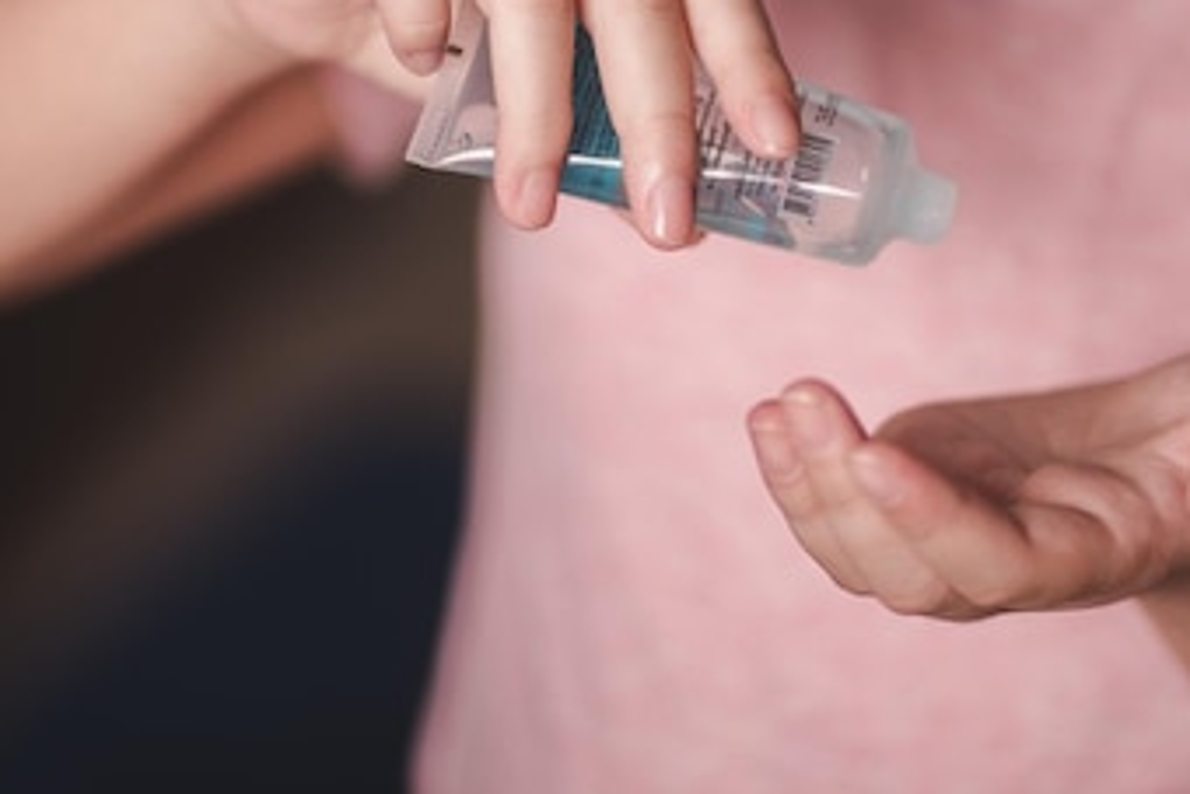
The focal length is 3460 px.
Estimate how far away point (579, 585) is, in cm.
85.6
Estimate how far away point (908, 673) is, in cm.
80.6
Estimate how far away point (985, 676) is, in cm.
80.2
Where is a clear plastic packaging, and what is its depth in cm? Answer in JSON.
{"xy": [736, 183], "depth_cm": 73.4}
